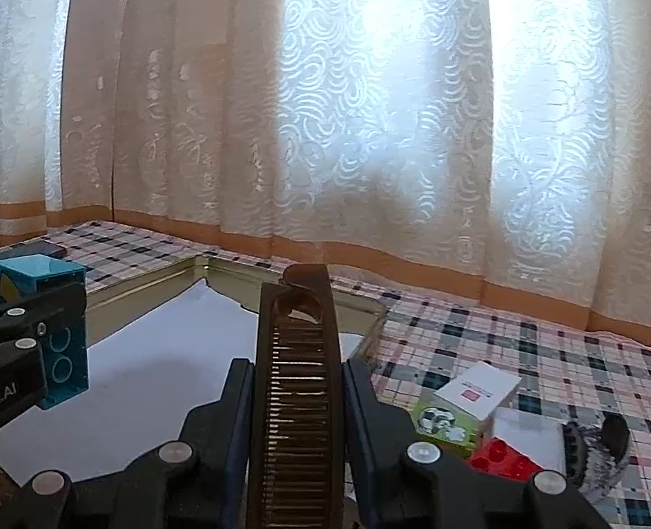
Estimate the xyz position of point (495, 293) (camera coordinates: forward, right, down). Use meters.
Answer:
(0.494, 0.210, 0.035)

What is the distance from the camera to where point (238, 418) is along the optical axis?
9.1 cm

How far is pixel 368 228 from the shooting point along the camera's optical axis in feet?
1.792

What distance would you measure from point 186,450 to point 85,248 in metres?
0.556

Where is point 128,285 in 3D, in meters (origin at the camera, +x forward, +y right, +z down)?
(0.327, -0.164, 0.018)

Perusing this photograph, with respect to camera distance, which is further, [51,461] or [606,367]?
[606,367]

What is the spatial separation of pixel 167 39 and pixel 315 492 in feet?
2.064

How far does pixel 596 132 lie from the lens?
0.379m

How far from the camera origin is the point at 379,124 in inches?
20.21

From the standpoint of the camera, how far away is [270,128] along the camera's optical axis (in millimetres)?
517

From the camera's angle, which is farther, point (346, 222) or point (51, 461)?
point (346, 222)

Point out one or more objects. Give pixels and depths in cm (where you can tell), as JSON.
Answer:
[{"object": "upright brown comb", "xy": [295, 429], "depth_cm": 10.5}, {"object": "blue block", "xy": [62, 332]}, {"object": "white-lined tray", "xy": [152, 291], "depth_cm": 35.8}]

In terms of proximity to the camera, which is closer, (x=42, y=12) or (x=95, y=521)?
(x=95, y=521)

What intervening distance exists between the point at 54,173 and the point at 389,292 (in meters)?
0.610

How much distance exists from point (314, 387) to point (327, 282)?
3.7cm

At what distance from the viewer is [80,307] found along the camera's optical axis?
16.4 centimetres

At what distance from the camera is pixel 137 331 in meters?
0.330

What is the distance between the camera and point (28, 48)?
588mm
